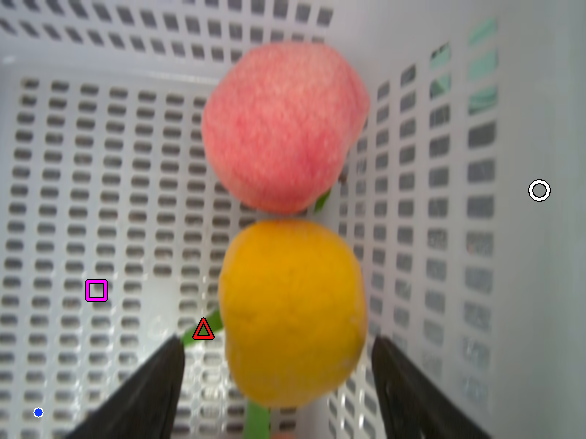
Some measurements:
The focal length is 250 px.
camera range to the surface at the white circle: 0.07 m.
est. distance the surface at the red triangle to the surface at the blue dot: 0.10 m.
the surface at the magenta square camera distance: 0.14 m.
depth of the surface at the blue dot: 0.13 m.
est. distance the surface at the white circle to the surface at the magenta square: 0.19 m.
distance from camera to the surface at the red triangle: 0.13 m.
